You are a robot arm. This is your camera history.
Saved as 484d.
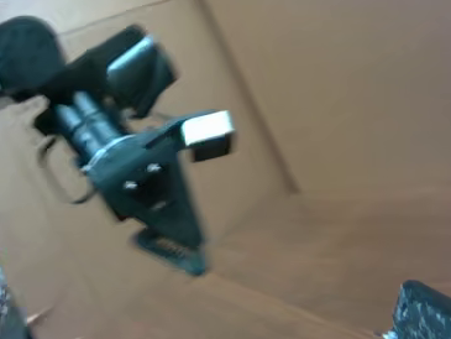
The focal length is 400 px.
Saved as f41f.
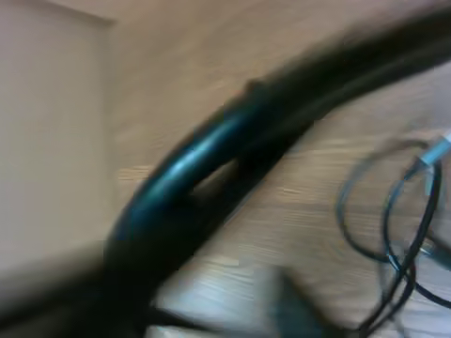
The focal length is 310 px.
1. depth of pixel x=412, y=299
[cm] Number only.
29.6
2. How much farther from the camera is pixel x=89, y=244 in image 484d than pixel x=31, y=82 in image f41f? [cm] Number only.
26.5
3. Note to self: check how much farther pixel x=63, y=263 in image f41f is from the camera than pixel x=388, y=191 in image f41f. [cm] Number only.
41.4
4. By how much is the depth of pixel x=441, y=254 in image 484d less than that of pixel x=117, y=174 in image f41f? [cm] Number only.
25.0
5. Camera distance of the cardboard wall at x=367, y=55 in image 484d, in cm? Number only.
74.6
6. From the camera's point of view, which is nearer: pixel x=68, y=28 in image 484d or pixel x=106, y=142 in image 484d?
pixel x=106, y=142 in image 484d
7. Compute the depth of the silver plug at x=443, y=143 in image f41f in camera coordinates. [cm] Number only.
27.3
